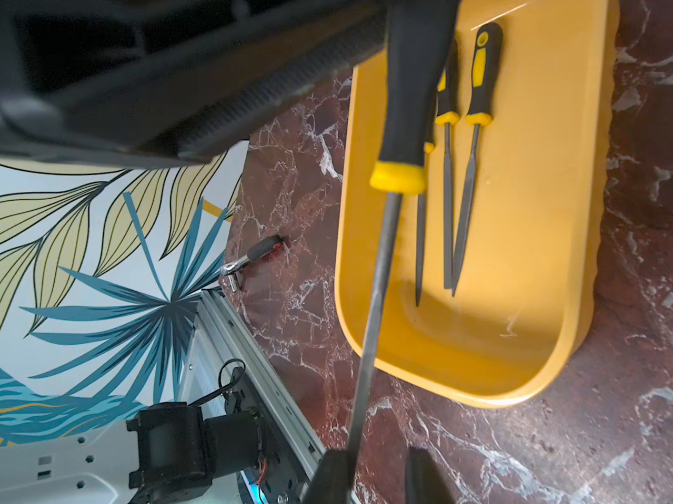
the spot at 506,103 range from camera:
23.2 centimeters.
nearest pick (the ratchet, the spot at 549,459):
The spot at 549,459.
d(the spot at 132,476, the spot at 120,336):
37.2 centimeters.
